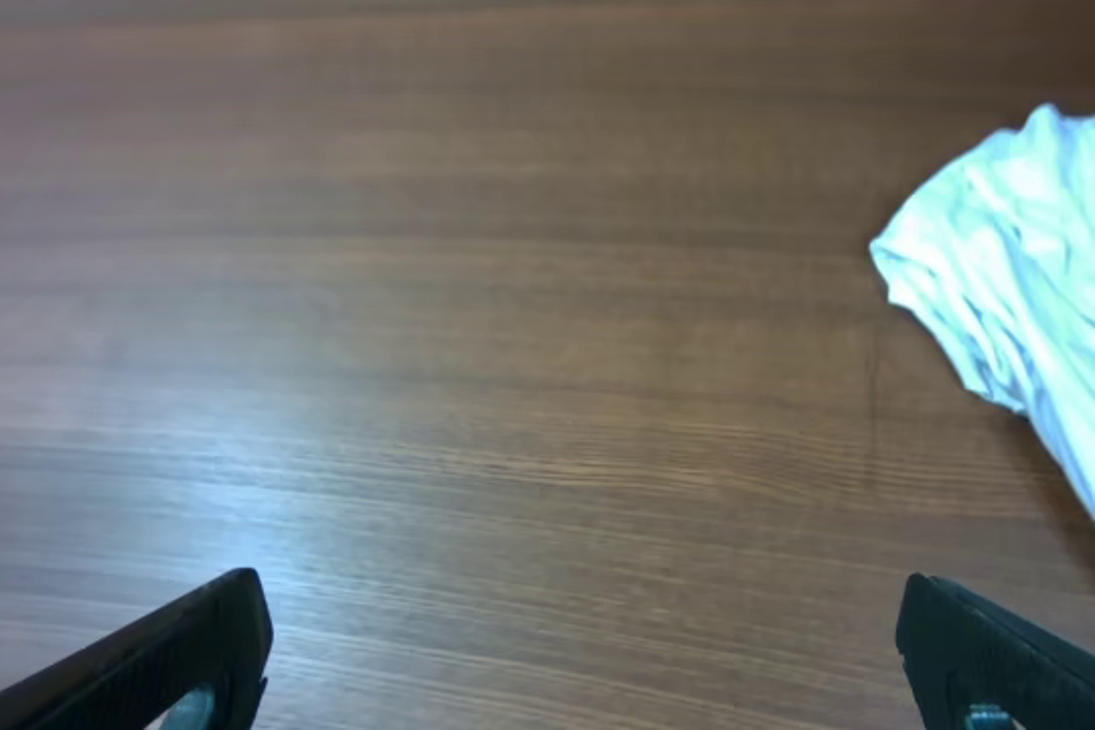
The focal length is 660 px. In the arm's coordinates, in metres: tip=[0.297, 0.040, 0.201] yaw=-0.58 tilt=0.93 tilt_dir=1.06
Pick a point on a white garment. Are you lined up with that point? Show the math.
White garment: pixel (1065, 250)
Going straight down, the gripper lands at: (641, 681)
Offset right in the image ≈ 0.231 m
Offset up in the image ≈ 0.208 m
Image right, in the arm's axes = (cos(yaw), sin(yaw)) = (cos(-0.58), sin(-0.58)) = (0.836, -0.548)
Image up, in the arm's axes = (-sin(yaw), cos(yaw)) = (0.548, 0.836)
Move = offset right × image right + offset up × image up = 0.231 × (0.836, -0.548) + 0.208 × (0.548, 0.836) = (0.307, 0.047) m
Target = tip + move = (0.297, 0.040) + (0.307, 0.047) = (0.604, 0.087) m
Length of the move = √(0.307² + 0.047²) = 0.311 m
Lined up (within 0.02 m)? 0.311 ≥ 0.02, so no
